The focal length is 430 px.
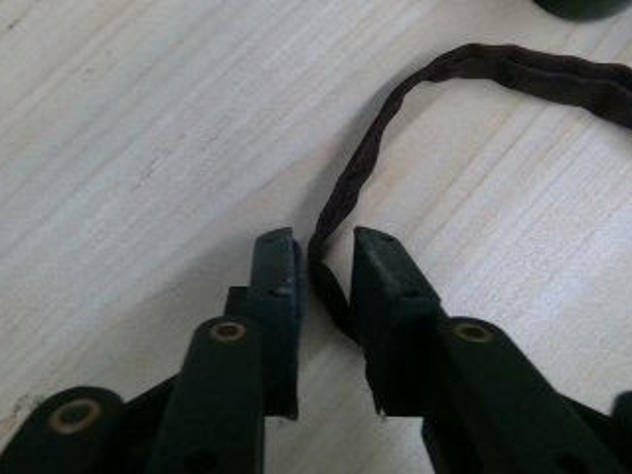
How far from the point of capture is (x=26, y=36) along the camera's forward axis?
11.5 cm

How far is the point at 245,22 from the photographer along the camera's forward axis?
12.0 centimetres

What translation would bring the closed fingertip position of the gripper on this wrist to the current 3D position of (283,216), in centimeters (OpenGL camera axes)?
(-1.1, 1.3, -0.2)

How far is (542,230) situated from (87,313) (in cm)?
12.4

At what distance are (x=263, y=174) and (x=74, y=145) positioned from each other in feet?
0.174

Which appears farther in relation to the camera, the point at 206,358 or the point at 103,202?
the point at 103,202

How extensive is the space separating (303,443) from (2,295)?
0.089 m

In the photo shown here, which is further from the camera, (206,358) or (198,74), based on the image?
(198,74)

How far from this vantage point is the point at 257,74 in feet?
0.389

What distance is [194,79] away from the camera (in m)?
0.117

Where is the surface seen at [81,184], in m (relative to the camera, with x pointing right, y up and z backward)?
(-0.064, 0.014, -0.113)

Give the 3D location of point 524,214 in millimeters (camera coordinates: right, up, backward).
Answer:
(56, 6, -120)

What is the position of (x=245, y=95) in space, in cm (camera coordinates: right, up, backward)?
(-2.0, 3.9, -11.8)

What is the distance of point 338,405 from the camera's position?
0.113 metres

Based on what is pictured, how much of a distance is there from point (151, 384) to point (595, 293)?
121 mm

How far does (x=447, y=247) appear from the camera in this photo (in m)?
0.118

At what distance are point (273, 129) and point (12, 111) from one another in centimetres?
7.3

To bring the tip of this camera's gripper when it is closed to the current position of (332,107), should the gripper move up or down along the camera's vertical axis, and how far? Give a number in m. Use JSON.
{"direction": "up", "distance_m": 0.043}

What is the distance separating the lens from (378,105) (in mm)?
120

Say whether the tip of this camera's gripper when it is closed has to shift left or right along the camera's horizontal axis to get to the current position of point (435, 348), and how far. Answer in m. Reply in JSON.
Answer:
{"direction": "right", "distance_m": 0.018}

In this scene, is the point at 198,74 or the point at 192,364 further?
the point at 198,74

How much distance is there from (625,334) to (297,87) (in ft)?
0.364

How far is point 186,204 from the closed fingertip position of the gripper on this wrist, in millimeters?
40

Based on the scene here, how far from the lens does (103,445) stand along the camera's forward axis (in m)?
0.050

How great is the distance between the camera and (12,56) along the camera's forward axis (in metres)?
0.115
